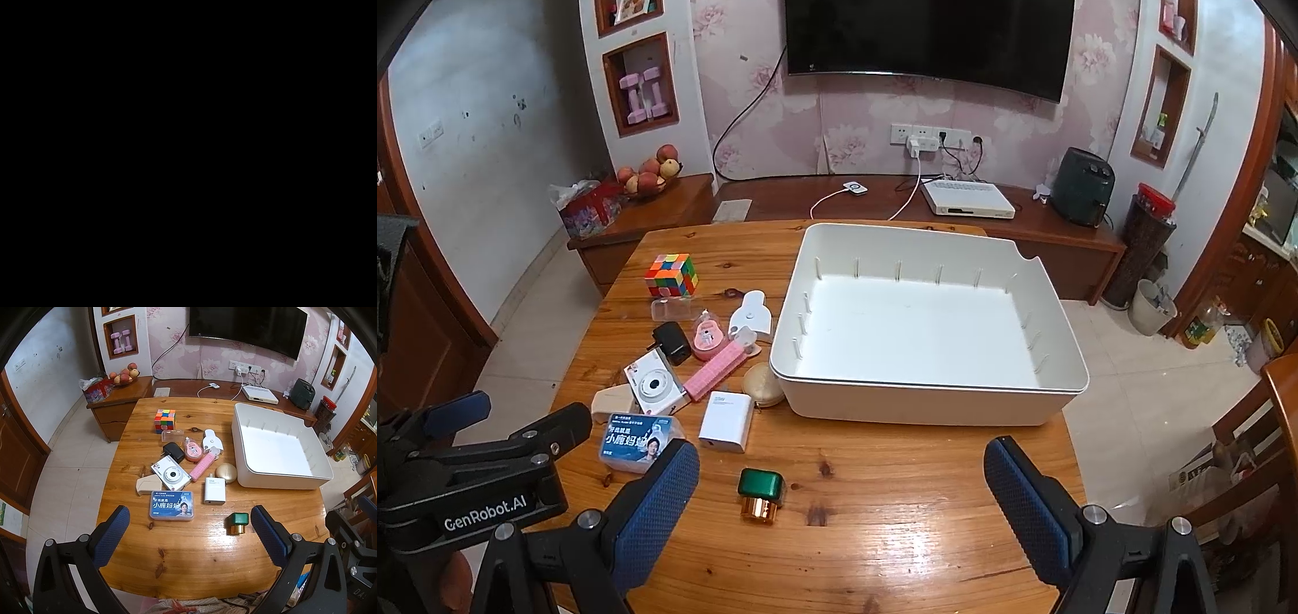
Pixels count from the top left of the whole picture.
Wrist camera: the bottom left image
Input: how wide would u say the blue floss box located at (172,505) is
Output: About 0.061 meters
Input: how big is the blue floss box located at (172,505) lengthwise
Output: About 0.089 meters
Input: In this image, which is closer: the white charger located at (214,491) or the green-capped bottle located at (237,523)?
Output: The green-capped bottle
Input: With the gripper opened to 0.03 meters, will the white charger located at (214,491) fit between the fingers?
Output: Nope
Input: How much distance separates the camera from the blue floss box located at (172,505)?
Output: About 0.277 meters
